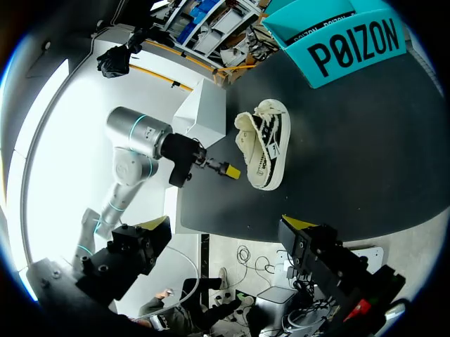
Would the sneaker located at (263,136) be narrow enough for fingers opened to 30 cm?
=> Yes.
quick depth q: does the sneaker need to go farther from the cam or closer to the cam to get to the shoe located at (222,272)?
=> Farther.
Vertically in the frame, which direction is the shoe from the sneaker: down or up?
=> Down.
